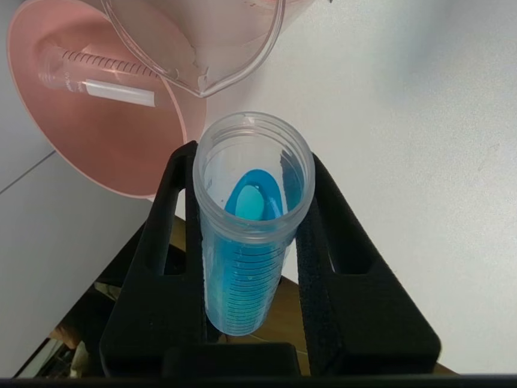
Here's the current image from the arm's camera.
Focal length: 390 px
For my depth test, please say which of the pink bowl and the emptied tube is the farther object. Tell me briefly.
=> Looks like the pink bowl.
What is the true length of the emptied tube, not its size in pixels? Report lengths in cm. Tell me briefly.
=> 8.8 centimeters end to end.
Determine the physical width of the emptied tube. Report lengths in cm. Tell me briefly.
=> roughly 2.8 centimeters
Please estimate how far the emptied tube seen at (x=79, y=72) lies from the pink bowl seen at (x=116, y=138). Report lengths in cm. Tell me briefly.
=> Looks like 7.0 centimeters.
